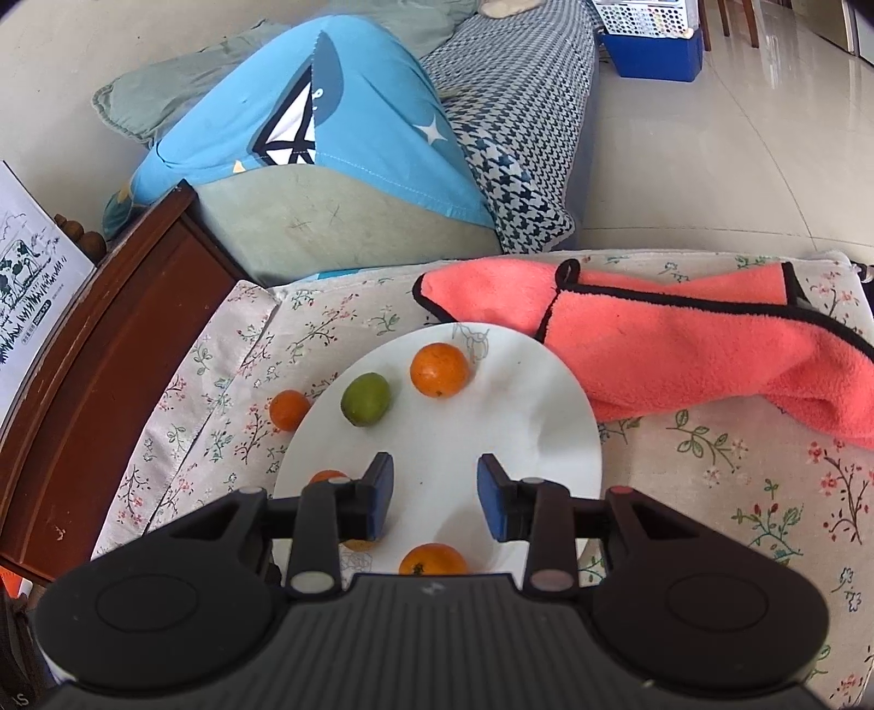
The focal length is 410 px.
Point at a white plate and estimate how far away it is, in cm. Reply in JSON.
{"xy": [523, 410], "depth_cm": 21.0}
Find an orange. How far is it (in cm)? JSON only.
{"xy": [438, 371], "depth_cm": 23.2}
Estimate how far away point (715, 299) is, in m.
0.165
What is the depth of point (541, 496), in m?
0.089
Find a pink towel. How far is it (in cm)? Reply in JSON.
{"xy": [644, 348], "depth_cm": 18.0}
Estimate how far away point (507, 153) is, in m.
0.354
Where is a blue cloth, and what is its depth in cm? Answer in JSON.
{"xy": [335, 94], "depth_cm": 24.1}
